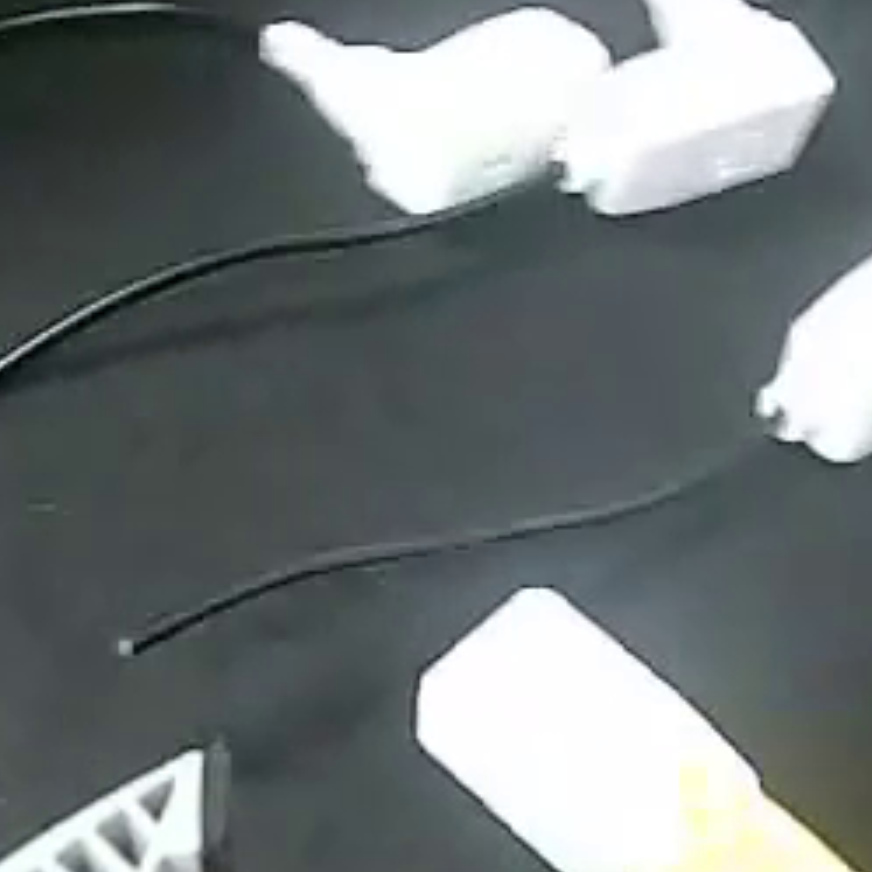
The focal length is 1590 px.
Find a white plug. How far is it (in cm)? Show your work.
Location: (450, 124)
Edges: (433, 45), (443, 209)
Size in pixels = √((443 − 433)² + (209 − 45)²) = 164 px
Physical size ≈ 3.3 cm
Depth = focal length × physical size / size in pixels = 1590 × 3.3 / 164 = 32.0 cm
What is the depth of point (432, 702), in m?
0.255
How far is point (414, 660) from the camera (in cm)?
27.6
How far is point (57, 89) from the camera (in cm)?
35.4
